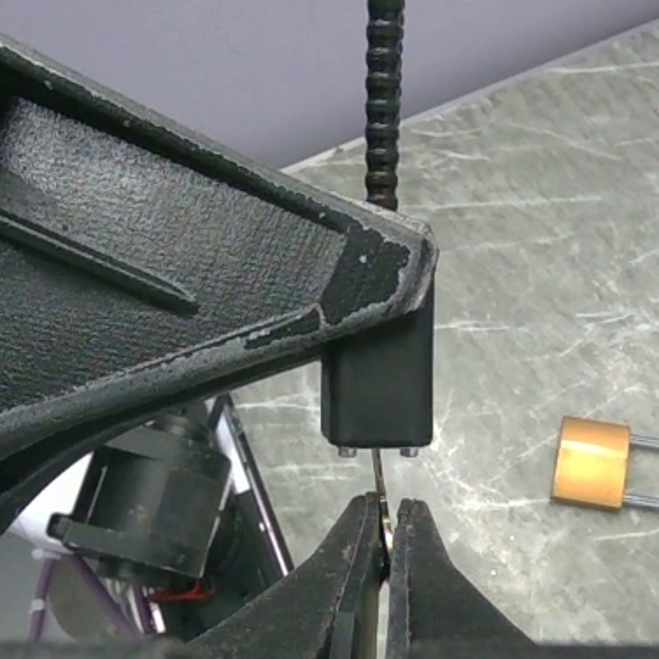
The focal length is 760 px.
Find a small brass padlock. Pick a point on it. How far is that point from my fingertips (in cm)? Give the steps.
Where the fingertips would meet: at (389, 513), depth ≈ 14.9 cm
Small brass padlock: at (598, 446), depth ≈ 49.4 cm
Forward = object depth − fingertip depth = 49.4 − 14.9 = 34.5 cm
Right of the fingertips ≈ 12.2 cm
Down from the fingertips ≈ 0.0 cm
Total distance = √(forward² + right² + down²) = √(34.5² + 12.2² + 0.0²) = 36.6 cm
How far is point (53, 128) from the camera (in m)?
0.115
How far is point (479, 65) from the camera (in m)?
0.627
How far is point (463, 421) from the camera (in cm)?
52.8
